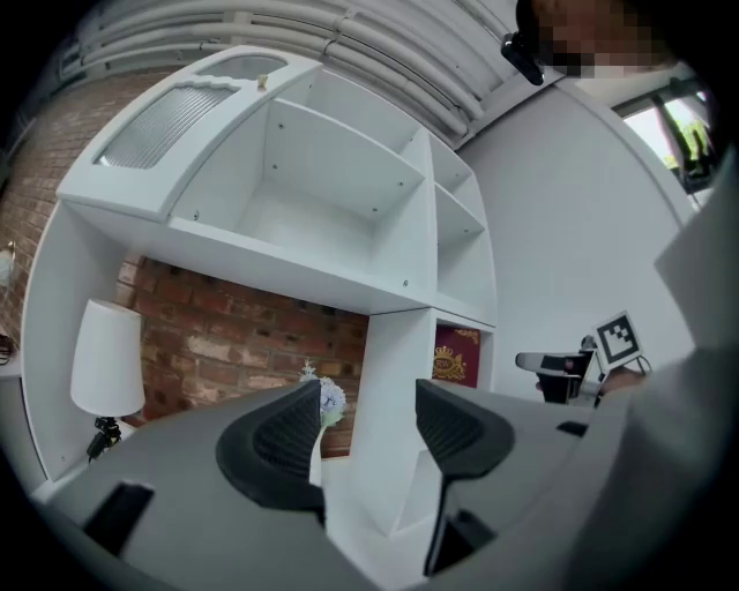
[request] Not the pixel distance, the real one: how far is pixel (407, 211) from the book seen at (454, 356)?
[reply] about 360 millimeters
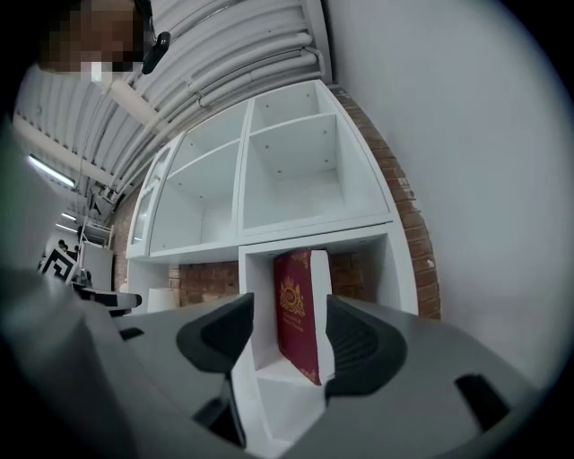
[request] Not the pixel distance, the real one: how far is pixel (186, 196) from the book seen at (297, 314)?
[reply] about 672 millimeters
